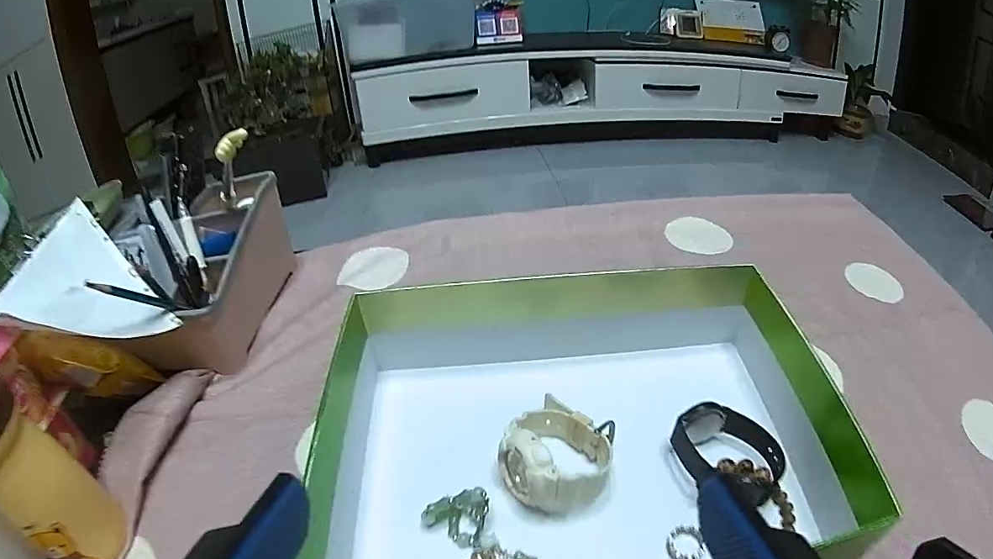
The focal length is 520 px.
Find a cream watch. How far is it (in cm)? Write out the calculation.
Pixel: (532, 477)
Edges: (503, 436), (606, 479)
Size in the image = sqrt((606 - 503)**2 + (479 - 436)**2) = 112 px
Real size ~ 6.0 cm
Depth = focal length * real size / size in the image = 520 * 6.0 / 112 = 27.9 cm
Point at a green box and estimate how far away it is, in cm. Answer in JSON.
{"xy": [443, 326], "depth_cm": 34.5}
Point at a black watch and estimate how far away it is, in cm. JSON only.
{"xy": [704, 421], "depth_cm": 29.0}
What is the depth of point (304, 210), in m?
1.600
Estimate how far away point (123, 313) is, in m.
0.303
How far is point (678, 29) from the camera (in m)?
1.740
